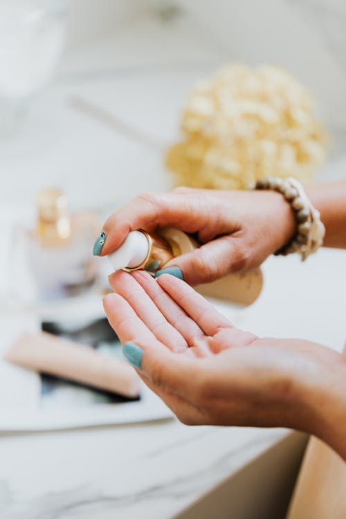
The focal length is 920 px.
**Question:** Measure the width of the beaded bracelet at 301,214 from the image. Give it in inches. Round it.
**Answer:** about 2 in

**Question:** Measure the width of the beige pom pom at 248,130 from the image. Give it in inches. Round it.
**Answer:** about 5 in

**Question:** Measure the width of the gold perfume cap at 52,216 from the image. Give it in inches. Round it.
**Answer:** about 1 in

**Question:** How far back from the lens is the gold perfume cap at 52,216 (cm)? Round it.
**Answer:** about 76 cm

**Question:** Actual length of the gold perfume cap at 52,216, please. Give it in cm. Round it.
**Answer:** about 5 cm

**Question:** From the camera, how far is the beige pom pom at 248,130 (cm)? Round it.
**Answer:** about 84 cm

